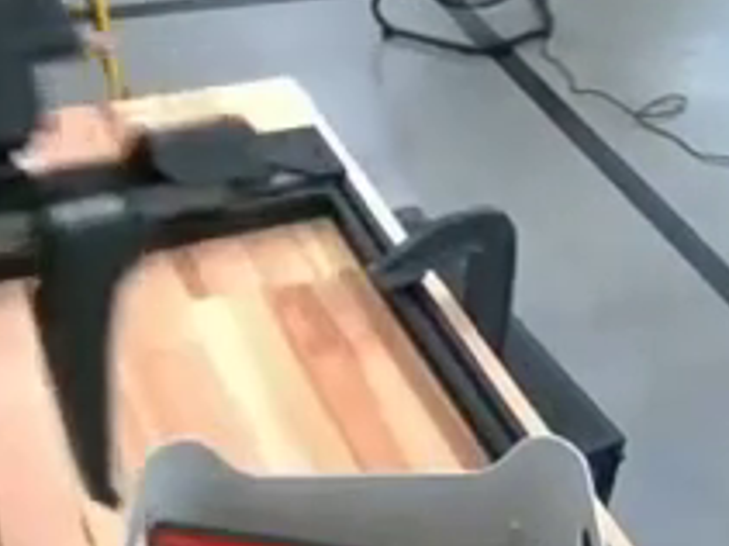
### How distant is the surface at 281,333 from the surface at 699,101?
Taking depth into account, the surface at 699,101 and the surface at 281,333 are 2.22 m apart.

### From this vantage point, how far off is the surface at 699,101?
The surface at 699,101 lies at roughly 2.68 m from the camera.

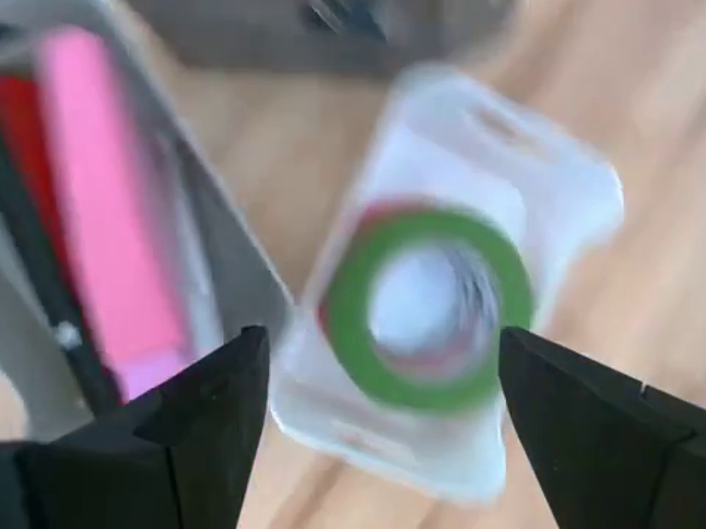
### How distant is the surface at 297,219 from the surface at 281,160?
Taking depth into account, the surface at 281,160 and the surface at 297,219 are 0.04 m apart.

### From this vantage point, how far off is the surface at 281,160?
The surface at 281,160 lies at roughly 0.30 m from the camera.

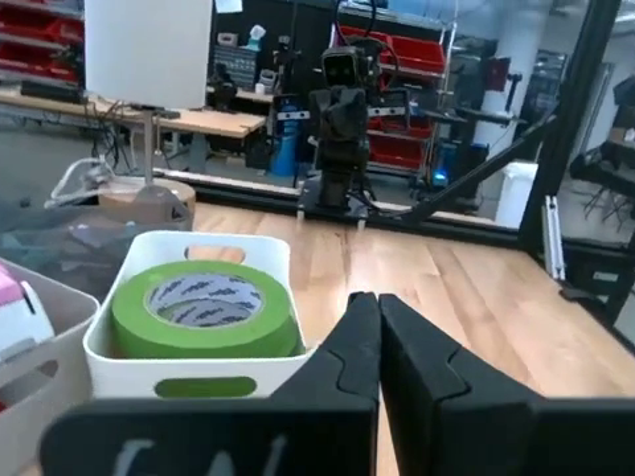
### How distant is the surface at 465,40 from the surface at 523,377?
Taking depth into account, the surface at 523,377 and the surface at 465,40 are 4.40 m apart.

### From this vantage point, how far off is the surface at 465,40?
The surface at 465,40 lies at roughly 4.09 m from the camera.

